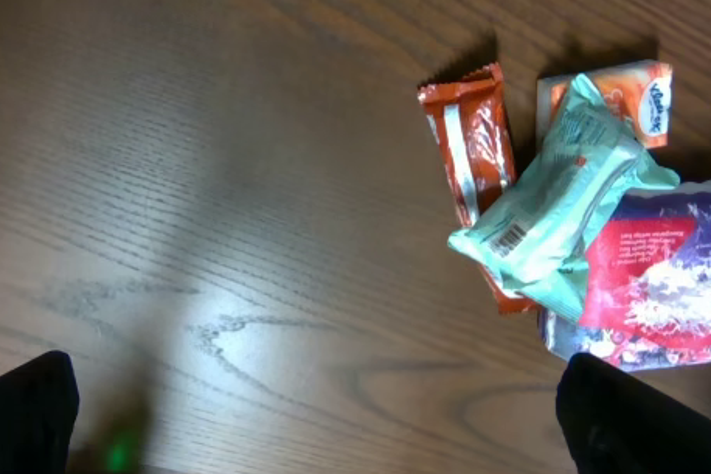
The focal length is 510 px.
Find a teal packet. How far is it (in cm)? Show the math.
Location: (545, 202)
Edges: (504, 291), (630, 128)
Size in pixels = sqrt((630 - 504)**2 + (291 - 128)**2) = 206 px
True size ~ 11.5 cm
Distance from the camera = focal length * true size / size in pixels = 510 * 11.5 / 206 = 28.5 cm
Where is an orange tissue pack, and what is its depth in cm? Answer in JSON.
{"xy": [631, 90], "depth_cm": 29.3}
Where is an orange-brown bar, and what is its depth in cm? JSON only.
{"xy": [471, 142], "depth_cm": 31.0}
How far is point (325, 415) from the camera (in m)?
0.398
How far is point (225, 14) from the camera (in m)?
0.289
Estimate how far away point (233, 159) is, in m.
0.319
